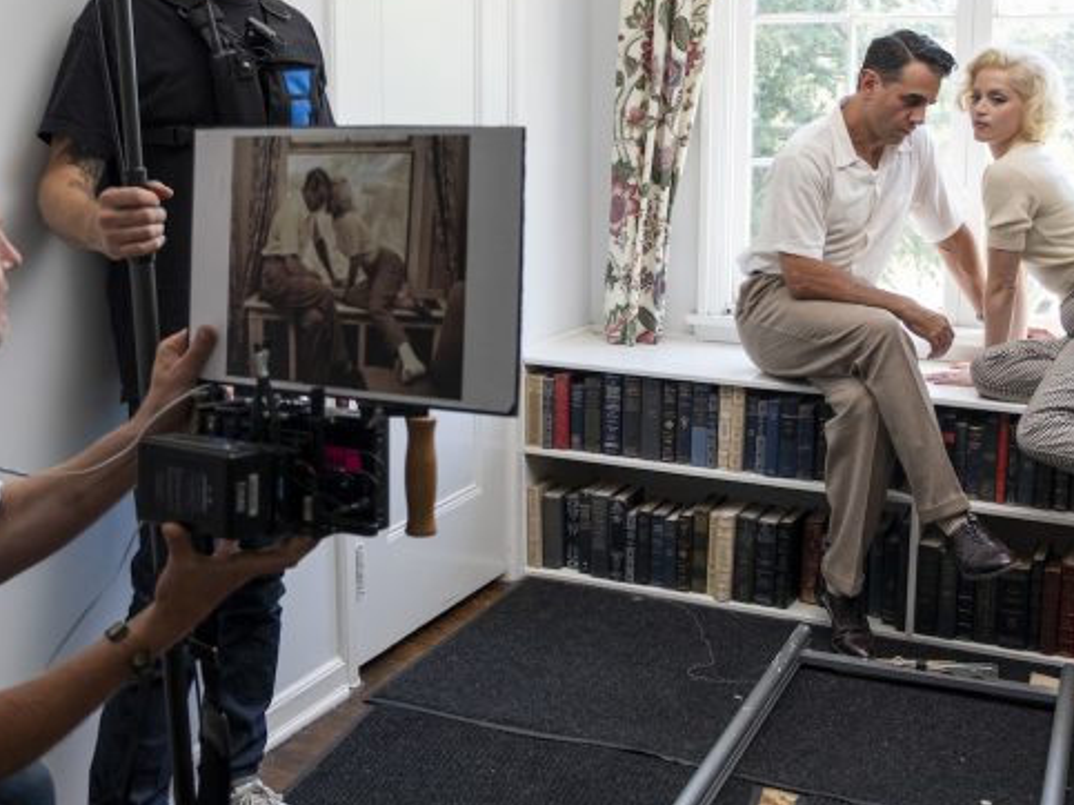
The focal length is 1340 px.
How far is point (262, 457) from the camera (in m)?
1.279
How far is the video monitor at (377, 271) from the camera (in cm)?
132.8
